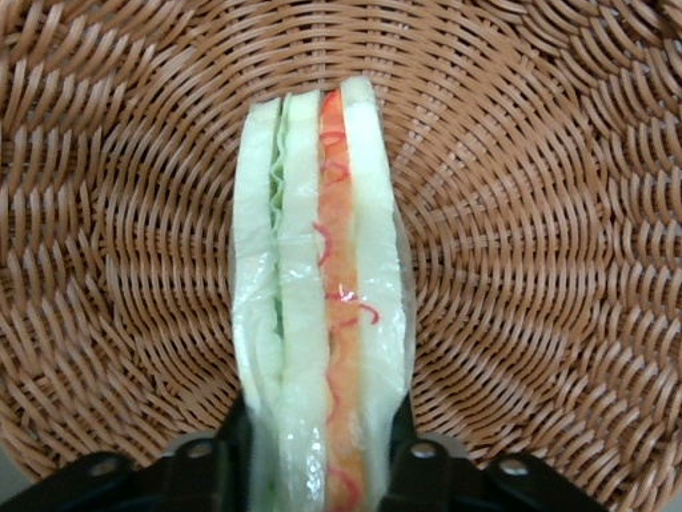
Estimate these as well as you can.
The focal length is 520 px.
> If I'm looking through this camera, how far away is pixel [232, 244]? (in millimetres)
approximately 159 mm
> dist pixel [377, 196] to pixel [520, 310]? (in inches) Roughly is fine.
approximately 4 in
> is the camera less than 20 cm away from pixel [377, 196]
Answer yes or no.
yes
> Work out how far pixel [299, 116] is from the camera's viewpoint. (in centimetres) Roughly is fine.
approximately 17 cm
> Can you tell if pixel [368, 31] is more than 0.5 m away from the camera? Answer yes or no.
no
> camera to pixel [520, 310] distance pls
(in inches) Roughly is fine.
approximately 8 in
